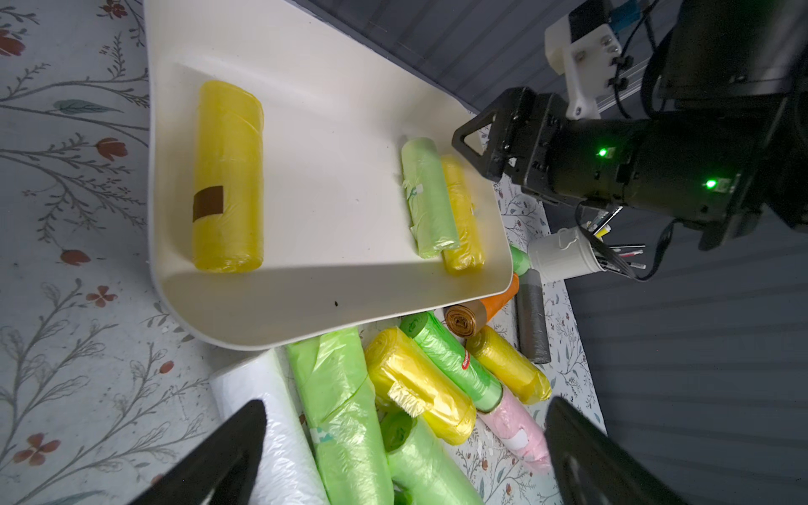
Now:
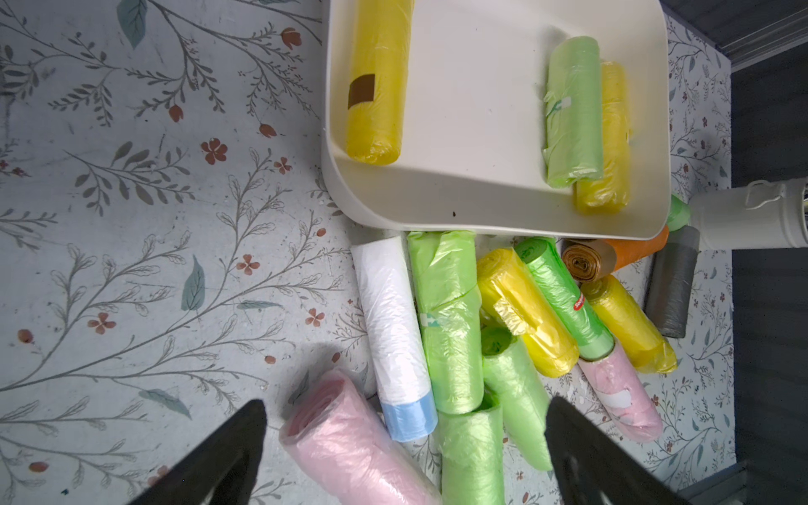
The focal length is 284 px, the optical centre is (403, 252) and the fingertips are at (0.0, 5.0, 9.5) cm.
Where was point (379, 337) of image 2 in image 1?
[257, 484]
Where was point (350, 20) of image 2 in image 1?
[189, 132]
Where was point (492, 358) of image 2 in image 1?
[395, 452]
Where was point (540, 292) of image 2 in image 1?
[431, 362]
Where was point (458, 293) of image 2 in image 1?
[348, 394]
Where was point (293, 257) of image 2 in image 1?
[121, 414]
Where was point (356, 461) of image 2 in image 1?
out of view
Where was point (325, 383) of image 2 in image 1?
out of view
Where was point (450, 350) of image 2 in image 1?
[349, 463]
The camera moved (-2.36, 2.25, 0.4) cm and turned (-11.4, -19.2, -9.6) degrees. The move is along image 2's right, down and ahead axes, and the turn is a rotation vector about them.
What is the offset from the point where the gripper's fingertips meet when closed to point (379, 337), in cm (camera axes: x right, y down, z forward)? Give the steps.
Match in image 1: (257, 484)
Lens distortion: small, but non-square pixels can throw off triangulation
Depth by eye ≈ 21.1 cm
Right of the camera ≈ -1.8 cm
Down from the camera ≈ 5.9 cm
Offset = (right, down, depth) − fingertips = (-1.8, 5.9, 21.1) − (0.0, 5.0, 9.5) = (-1.8, 0.9, 11.6) cm
If I closed now, would that point be between the fingertips? no
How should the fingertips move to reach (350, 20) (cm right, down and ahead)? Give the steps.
Match in image 1: (189, 132)
Lens distortion: small, but non-square pixels can throw off triangulation
Depth by eye ≈ 21.7 cm
Right of the camera ≈ -4.0 cm
Down from the camera ≈ -16.7 cm
Offset = (right, down, depth) − fingertips = (-4.0, -16.7, 21.7) − (0.0, 5.0, 9.5) = (-4.0, -21.7, 12.2) cm
If I closed now, would that point be between the fingertips? no
